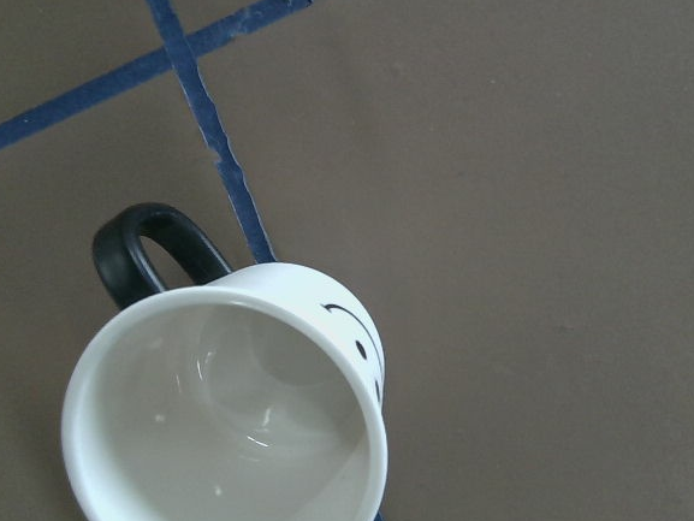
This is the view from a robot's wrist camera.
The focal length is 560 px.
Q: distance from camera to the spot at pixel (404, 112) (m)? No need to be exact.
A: Approximately 0.25 m
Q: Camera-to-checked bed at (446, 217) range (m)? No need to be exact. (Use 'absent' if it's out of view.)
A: absent
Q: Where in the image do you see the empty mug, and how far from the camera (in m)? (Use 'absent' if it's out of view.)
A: (226, 414), 0.23 m
